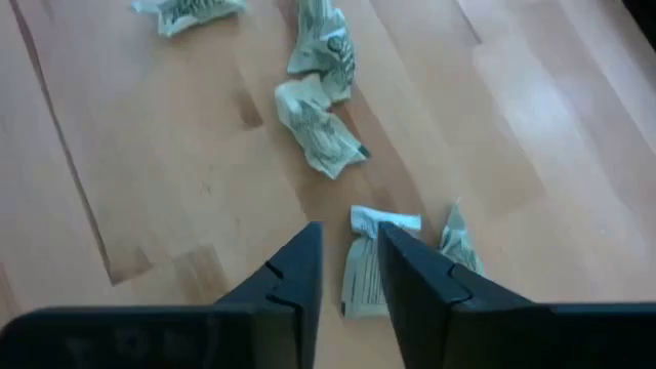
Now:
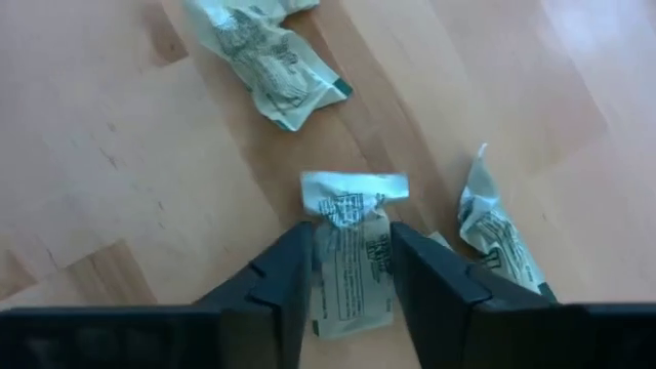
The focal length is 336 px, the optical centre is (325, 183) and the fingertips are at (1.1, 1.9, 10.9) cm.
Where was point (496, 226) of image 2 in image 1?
[465, 252]
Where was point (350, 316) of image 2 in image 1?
[369, 302]
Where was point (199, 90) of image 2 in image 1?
[269, 147]
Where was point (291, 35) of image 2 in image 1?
[332, 116]
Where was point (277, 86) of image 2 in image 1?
[322, 148]
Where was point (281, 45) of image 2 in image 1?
[326, 123]
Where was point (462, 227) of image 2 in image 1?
[443, 250]
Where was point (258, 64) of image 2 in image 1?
[312, 134]
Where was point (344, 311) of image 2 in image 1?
[366, 297]
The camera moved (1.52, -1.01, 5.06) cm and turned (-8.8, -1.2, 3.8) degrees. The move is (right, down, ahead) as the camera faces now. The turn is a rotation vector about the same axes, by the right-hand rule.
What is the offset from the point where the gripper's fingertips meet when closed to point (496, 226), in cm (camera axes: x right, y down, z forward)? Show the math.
Match in image 1: (465, 252)
Lens distortion: small
Corrected for the turn = (465, 252) rotated by (8.8, 1.2, -3.8) degrees = (473, 190)
Parallax in y = 190 - 226 = -36 px
Pixels from centre = 190 - 183 = 7 px
Depth = (focal length * move down - pixels from centre * move ahead) / parallax = (336 * (-1.01) - 7 * 5.06) / (-36) = (-339.36 - 35.42) / (-36) = -374.78 / (-36) = 10.4 cm
Right of the camera = (x - centre x) * depth / focal length = (496 - 325) * 10.4 / 336 = 5.3 cm
Down from the camera = (y - centre y) * depth / focal length = (226 - 183) * 10.4 / 336 = 1.3 cm
From the fingertips = (right, down, depth) - fingertips = (5.3, 1.3, 10.4) - (1.1, 1.9, 10.9) = (4.2, -0.6, -0.5) cm
Between the fingers? maybe
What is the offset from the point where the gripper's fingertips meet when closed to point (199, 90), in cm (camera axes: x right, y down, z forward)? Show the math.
Match in image 1: (269, 147)
Lens distortion: small
Corrected for the turn = (269, 147) rotated by (8.8, 1.2, -3.8) degrees = (271, 97)
Parallax in x = 271 - 199 = 72 px
Pixels from centre = 271 - 325 = -54 px
Depth = (focal length * move right - pixels from centre * move ahead) / parallax = (336 * 1.52 - (-54) * 5.06) / 72 = (510.72 - (-273.24)) / 72 = 783.96 / 72 = 10.9 cm
Right of the camera = (x - centre x) * depth / focal length = (199 - 325) * 10.9 / 336 = -4.1 cm
Down from the camera = (y - centre y) * depth / focal length = (90 - 183) * 10.9 / 336 = -3.0 cm
From the fingertips = (right, down, depth) - fingertips = (-4.1, -3.0, 10.9) - (1.1, 1.9, 10.9) = (-5.2, -4.9, 0.0) cm
Between the fingers? no
